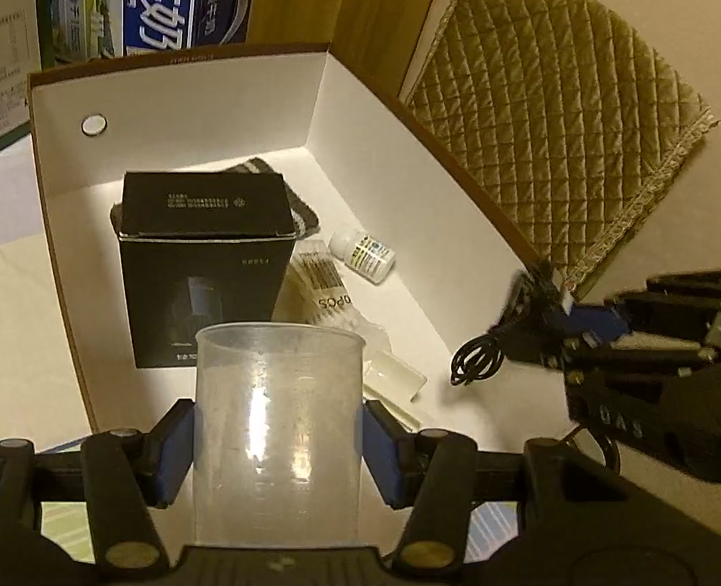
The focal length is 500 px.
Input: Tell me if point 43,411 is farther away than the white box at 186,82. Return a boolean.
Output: false
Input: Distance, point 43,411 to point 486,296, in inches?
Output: 11.2 in
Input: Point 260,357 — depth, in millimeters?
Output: 133 mm
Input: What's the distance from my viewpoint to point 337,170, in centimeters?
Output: 42.8 cm
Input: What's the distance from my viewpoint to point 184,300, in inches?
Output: 9.3 in
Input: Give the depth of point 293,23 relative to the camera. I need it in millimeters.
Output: 638 mm
